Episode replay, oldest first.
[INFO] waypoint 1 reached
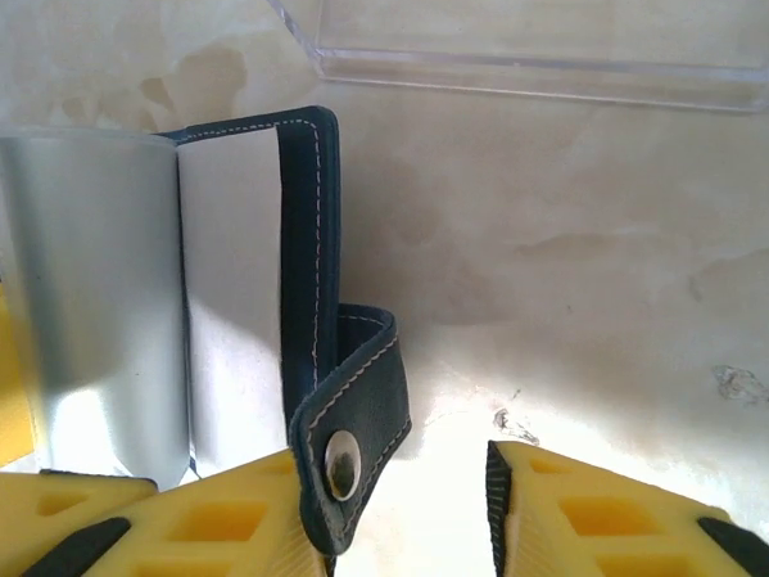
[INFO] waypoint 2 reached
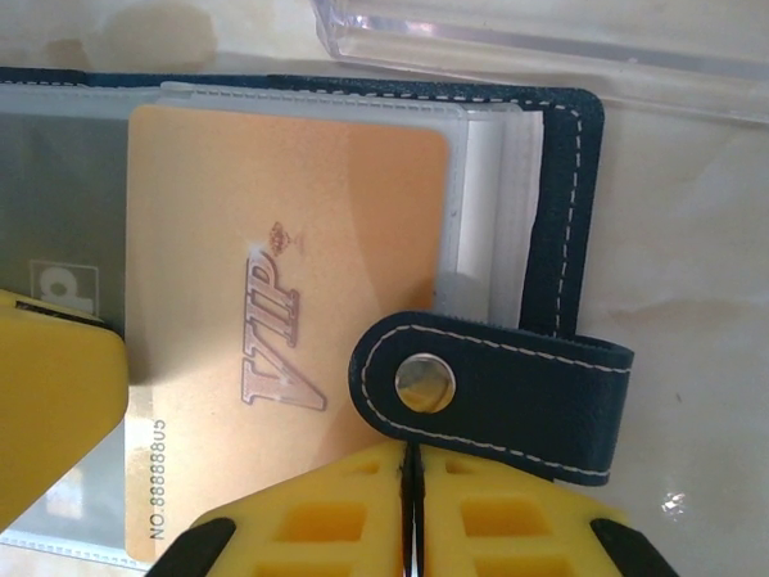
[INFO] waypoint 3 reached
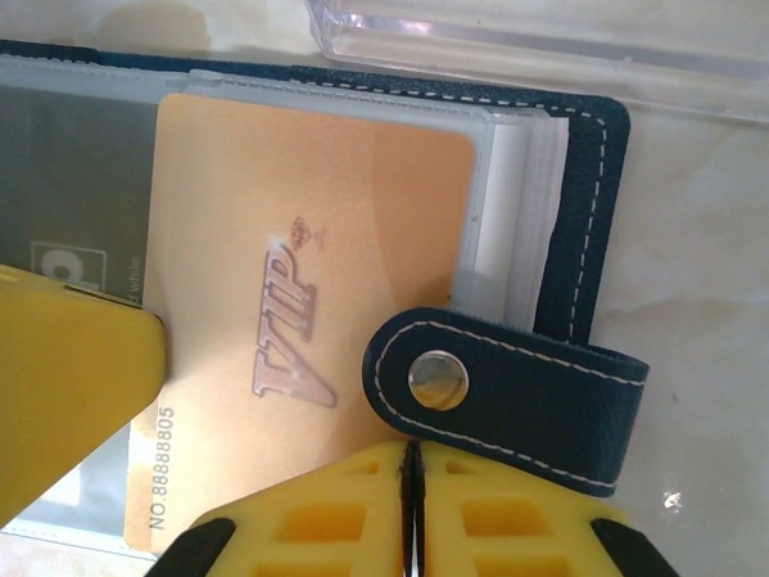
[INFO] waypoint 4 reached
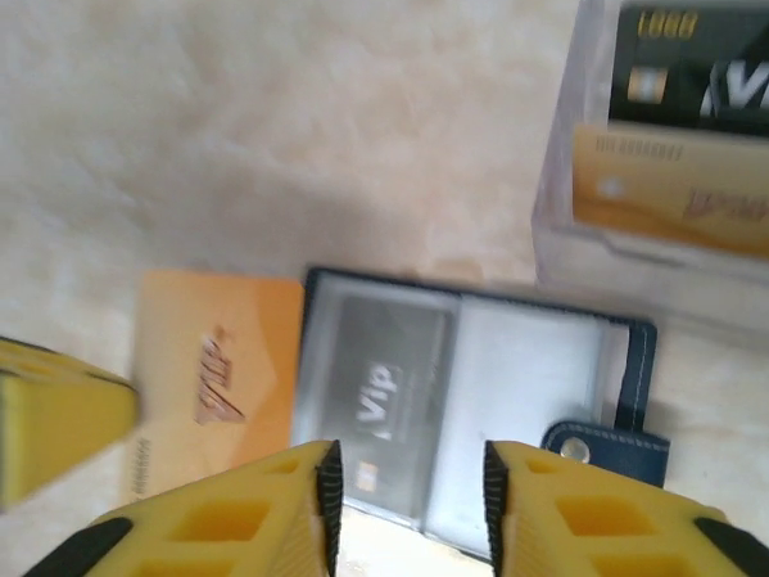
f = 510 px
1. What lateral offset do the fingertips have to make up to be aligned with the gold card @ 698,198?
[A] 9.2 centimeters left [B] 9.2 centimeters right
B
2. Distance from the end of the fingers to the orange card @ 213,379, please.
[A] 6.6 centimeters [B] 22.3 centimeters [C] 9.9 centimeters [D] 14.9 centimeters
C
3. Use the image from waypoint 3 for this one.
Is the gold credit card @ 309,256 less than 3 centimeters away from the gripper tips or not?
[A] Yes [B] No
B
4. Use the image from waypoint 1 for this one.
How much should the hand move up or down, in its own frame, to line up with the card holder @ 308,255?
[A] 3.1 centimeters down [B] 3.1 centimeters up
B
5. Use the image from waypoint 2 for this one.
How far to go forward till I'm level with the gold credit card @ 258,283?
1.0 centimeters.
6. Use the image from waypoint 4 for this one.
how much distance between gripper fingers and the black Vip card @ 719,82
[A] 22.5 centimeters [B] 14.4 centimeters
B
